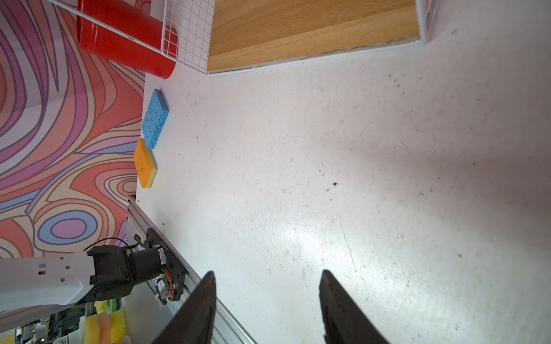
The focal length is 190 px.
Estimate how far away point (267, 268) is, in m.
0.253
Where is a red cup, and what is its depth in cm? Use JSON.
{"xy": [117, 13], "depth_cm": 34.4}
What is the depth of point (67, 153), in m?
0.526
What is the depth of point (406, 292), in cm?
15.6
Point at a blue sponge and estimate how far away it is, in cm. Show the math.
Position in the image: (157, 109)
Edges: (146, 144), (163, 95)
Apparent size = √((163 - 146)² + (144 - 95)²) = 52 px
Physical size ≈ 12.8 cm
Depth = focal length · physical size / apparent size = 190 · 12.8 / 52 = 46.8 cm
